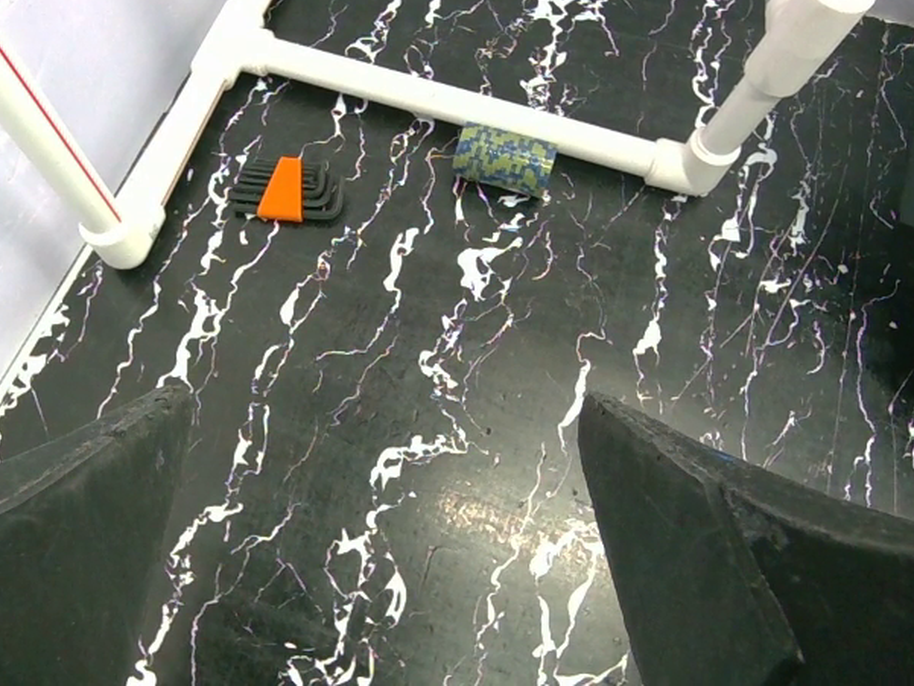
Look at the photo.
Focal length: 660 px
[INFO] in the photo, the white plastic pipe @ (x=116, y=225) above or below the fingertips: above
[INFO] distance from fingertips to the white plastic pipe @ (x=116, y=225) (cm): 32.0
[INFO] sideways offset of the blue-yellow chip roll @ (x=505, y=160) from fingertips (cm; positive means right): 8.0
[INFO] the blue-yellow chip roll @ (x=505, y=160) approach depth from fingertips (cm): 29.4
